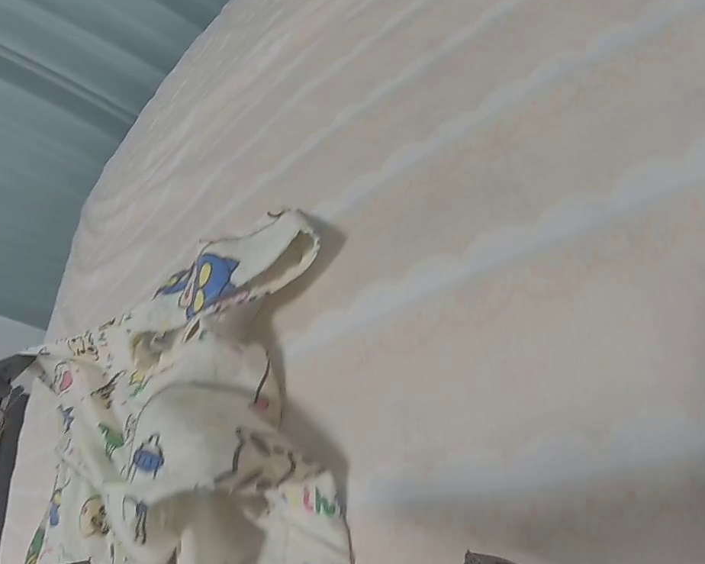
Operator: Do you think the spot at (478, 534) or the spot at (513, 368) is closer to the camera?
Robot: The spot at (478, 534)
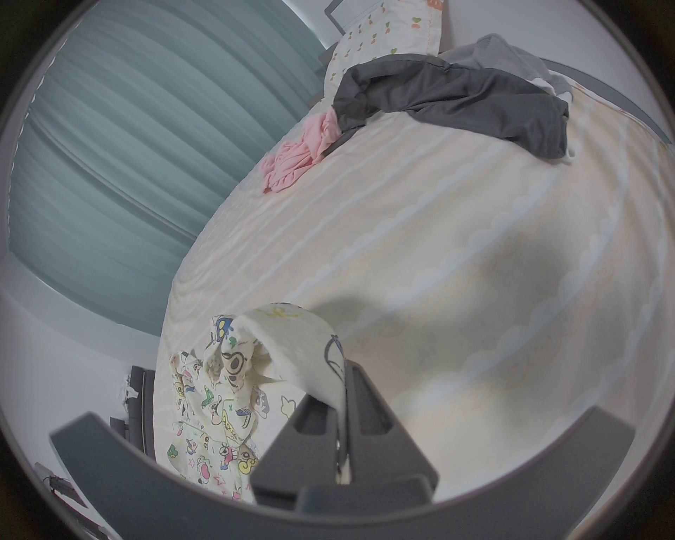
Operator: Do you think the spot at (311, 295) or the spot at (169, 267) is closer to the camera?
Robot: The spot at (311, 295)
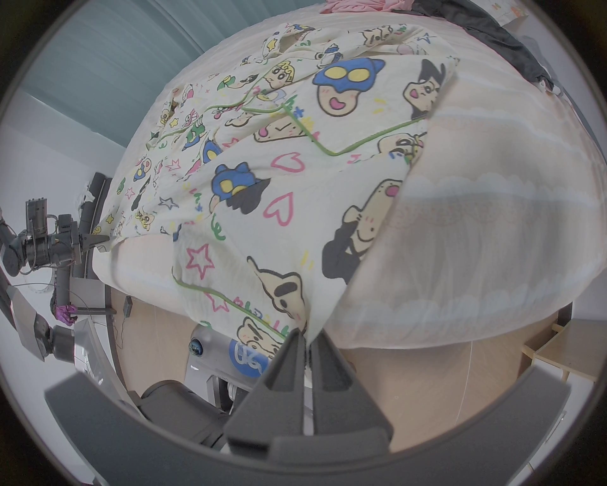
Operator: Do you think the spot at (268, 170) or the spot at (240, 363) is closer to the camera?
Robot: The spot at (268, 170)
